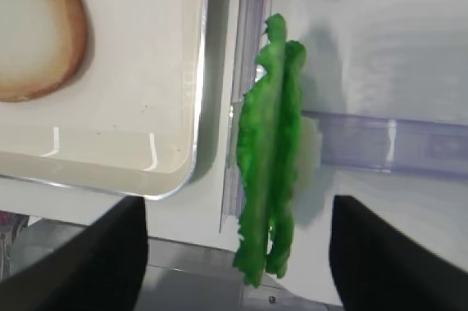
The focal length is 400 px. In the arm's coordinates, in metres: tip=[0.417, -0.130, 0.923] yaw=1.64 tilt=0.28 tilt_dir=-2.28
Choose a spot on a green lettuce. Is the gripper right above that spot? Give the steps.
Green lettuce: pixel (269, 145)
Spot straight below the gripper: (247, 202)
Error right in the picture ≈ 0.006 m
Error up in the picture ≈ 0.019 m
Picture right, in the arm's axes = (cos(yaw), sin(yaw)) = (cos(1.64), sin(1.64)) = (-0.069, 0.998)
Picture up, in the arm's axes = (-sin(yaw), cos(yaw)) = (-0.998, -0.069)
Move = error right * picture right + error up * picture up = 0.006 * (-0.069, 0.998) + 0.019 * (-0.998, -0.069) = (-0.019, 0.005) m
Goal = tip + move = (0.417, -0.130) + (-0.019, 0.005) = (0.398, -0.125) m
Distance to move = sqrt((-0.019)^2 + 0.005^2) = 0.01965 m
Lined up (within 0.02 m)? 0.01965 < 0.02, so yes
